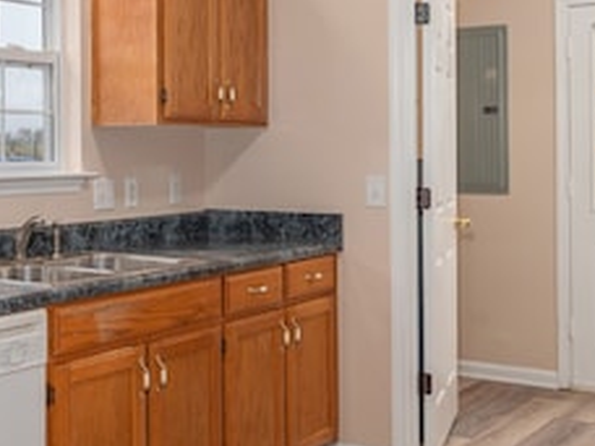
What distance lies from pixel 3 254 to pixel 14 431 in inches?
37.7

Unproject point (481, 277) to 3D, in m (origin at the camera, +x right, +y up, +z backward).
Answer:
(0.96, -0.29, -6.00)

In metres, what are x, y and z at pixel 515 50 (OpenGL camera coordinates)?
(1.12, 0.92, -5.82)

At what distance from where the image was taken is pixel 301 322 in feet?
13.4

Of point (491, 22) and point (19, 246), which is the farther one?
point (491, 22)

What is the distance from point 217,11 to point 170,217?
89 cm

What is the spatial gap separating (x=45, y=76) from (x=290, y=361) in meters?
1.42

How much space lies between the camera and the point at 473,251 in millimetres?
5999

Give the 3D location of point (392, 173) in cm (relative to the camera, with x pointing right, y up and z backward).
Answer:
(36, 20, -426)

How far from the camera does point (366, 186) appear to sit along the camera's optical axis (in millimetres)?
4325

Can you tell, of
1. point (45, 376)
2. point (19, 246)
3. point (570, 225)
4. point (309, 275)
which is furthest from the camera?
point (570, 225)

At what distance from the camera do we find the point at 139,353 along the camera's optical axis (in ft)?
10.3

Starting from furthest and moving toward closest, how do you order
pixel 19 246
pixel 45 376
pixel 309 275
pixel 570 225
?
pixel 570 225, pixel 309 275, pixel 19 246, pixel 45 376

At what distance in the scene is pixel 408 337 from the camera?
4311 mm

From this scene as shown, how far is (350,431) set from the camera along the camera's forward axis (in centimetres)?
442

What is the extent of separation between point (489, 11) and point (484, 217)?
111 cm

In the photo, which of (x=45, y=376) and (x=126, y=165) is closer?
(x=45, y=376)

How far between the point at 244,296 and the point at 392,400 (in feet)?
3.07

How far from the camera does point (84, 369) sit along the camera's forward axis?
292 centimetres

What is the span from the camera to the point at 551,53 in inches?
226

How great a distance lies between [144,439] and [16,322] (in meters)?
0.72

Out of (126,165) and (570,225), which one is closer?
(126,165)

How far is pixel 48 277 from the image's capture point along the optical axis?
3.46m
